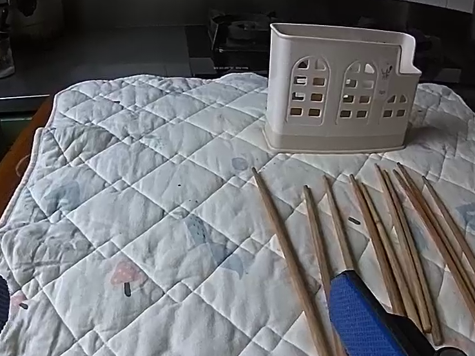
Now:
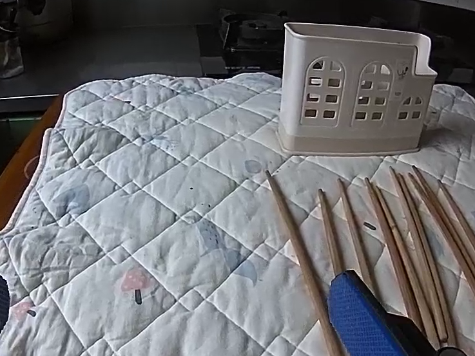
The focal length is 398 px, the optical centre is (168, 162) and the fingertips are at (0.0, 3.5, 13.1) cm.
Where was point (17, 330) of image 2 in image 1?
[10, 323]
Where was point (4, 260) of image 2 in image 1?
out of view
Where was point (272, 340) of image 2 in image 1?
[258, 331]
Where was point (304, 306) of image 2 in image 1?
[290, 297]
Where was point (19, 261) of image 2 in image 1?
[11, 256]
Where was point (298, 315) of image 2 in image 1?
[284, 306]
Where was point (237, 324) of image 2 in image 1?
[224, 315]
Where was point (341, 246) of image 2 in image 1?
[325, 240]
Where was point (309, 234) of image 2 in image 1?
[294, 228]
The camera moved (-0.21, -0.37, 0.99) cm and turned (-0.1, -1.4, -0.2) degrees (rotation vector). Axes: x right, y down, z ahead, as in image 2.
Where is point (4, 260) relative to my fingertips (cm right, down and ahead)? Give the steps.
In image 1: out of view, so can't triangulate
Depth ≈ 31.8 cm
Right of the camera ≈ -14.3 cm
Down from the camera ≈ 8.5 cm
Offset = (right, down, depth) − fingertips = (-14.3, 8.5, 31.8) − (0.0, 3.5, 13.1) = (-14.3, 5.0, 18.7) cm
If I closed now, would that point be between the fingertips? no
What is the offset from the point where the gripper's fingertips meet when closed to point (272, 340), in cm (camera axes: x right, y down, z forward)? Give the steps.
In image 1: (258, 331)
Lens distortion: too large to triangulate
Depth ≈ 25.3 cm
Right of the camera ≈ 7.3 cm
Down from the camera ≈ 12.5 cm
Offset = (right, down, depth) − fingertips = (7.3, 12.5, 25.3) − (0.0, 3.5, 13.1) = (7.3, 9.0, 12.2) cm
If I closed now, would that point be between the fingertips? no
